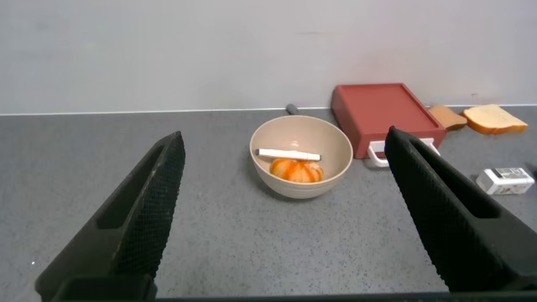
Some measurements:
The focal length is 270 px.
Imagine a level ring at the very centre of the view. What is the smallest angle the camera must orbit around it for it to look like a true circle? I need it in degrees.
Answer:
About 47°.
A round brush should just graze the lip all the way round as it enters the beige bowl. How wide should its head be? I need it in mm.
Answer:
About 188 mm.
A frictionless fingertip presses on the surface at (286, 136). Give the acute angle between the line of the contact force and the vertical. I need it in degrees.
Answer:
About 68°.
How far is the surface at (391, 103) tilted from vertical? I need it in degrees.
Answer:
About 90°.
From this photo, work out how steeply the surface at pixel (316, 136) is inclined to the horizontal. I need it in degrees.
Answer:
About 71°.
